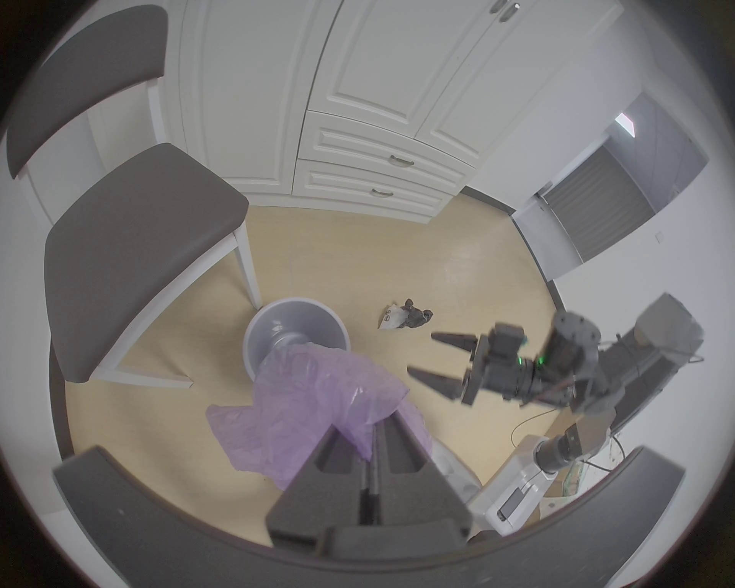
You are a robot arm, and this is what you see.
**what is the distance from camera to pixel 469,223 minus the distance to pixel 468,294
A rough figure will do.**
~384 mm

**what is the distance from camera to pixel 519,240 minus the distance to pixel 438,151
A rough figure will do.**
~1124 mm

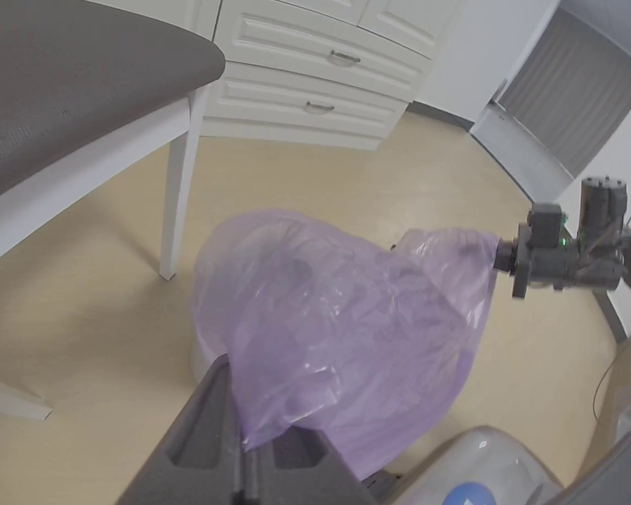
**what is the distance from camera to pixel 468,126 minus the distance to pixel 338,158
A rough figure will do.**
~1293 mm

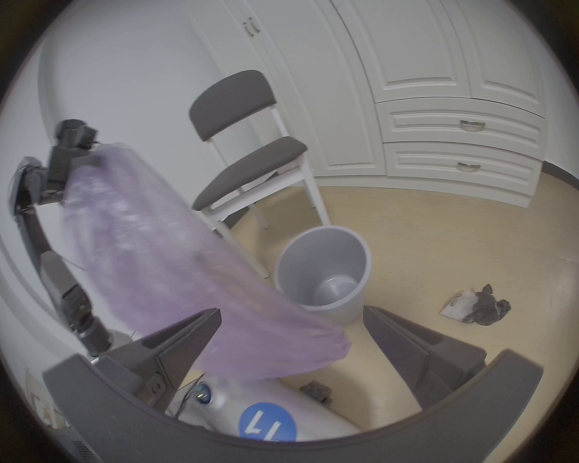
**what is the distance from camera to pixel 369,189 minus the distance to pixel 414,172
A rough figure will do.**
~225 mm

